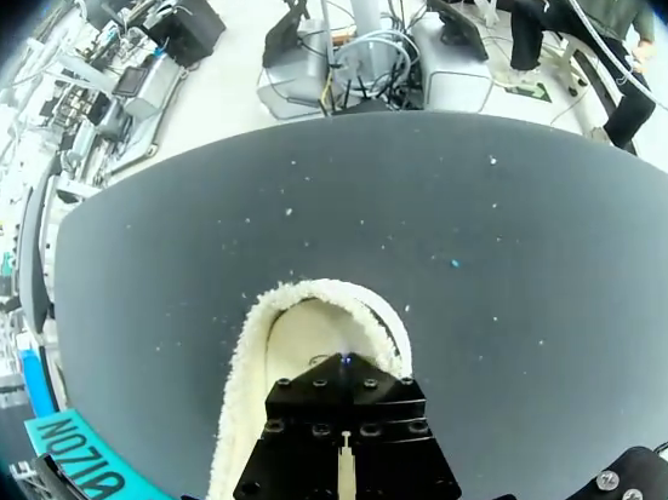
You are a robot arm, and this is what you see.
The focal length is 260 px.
### i need the depth for the surface at 466,103
Measure in centimeters.
Estimated at 71.3 centimetres.

### For my depth test, please say which of the surface at 205,352 and the surface at 524,222 is the farther object.
The surface at 205,352 is the more distant one.

### Would you say the surface at 443,56 is behind the surface at 230,113, depth-wise, from the camera's view?
no

### What's the z-distance of the surface at 323,346 from the camera? Measure in centimeters.
Somewhere near 9.9 centimetres.

### What's the depth of the surface at 336,385 in this frame? Measure in centimeters.
It's about 7.9 centimetres away.

